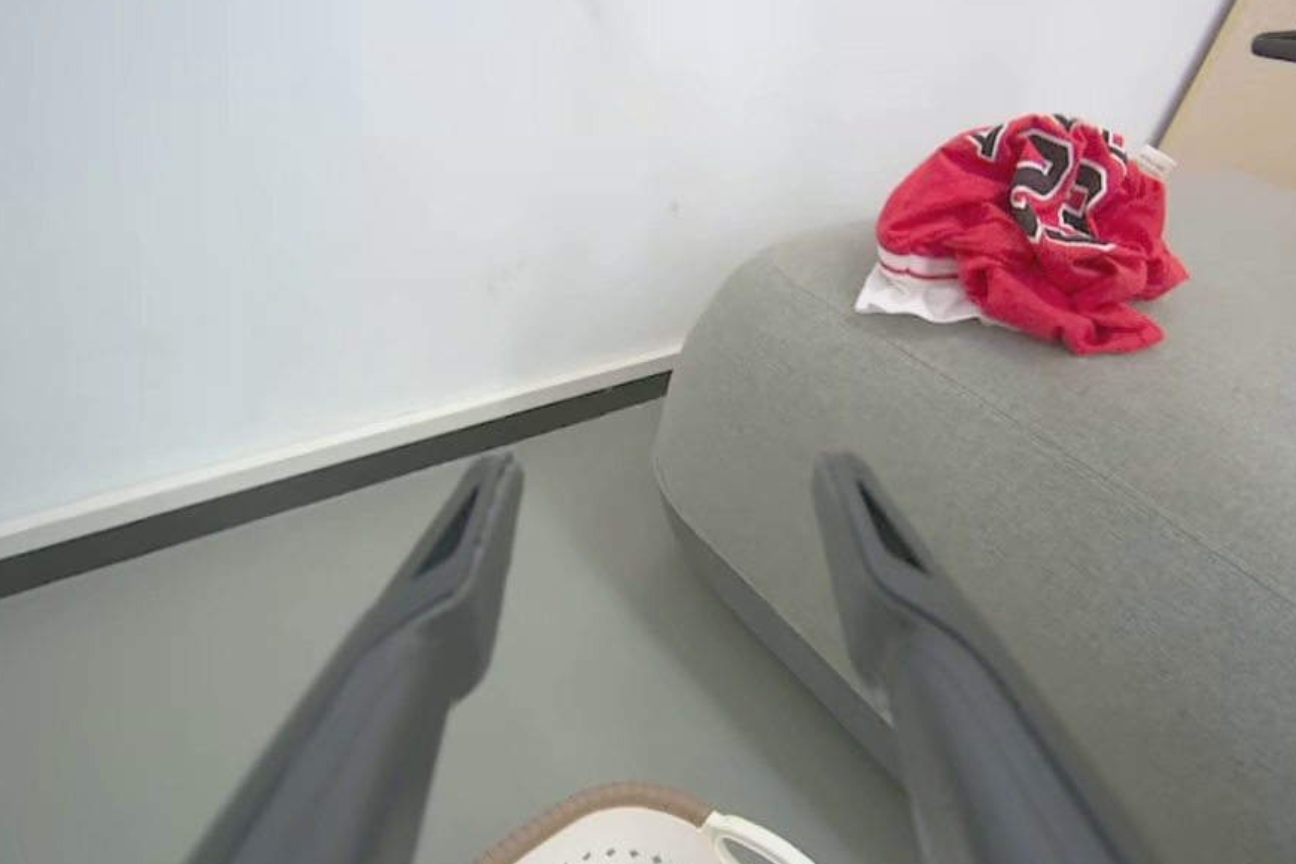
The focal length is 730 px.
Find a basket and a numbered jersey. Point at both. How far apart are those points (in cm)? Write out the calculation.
Basket: pixel (630, 830), depth: about 38.1 cm
Numbered jersey: pixel (1028, 204), depth: about 41.8 cm
Offset in the image plane: about 41.3 cm
Depth offset = 41.8 - 38.1 = 3.7 cm
Total distance = sqrt(offset in the image plane^2 + depth offset^2) = sqrt(41.3^2 + 3.7^2) = 41.5 cm
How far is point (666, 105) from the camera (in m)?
0.685
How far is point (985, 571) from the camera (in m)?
0.405
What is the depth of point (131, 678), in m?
0.518
